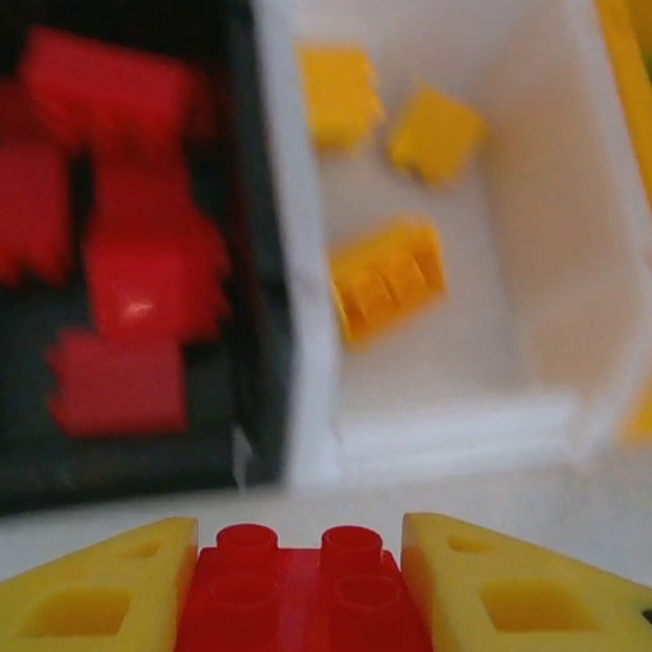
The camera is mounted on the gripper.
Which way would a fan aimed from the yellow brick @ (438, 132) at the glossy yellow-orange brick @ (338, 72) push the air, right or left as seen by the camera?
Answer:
left
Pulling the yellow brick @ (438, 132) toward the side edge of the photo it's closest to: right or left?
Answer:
right
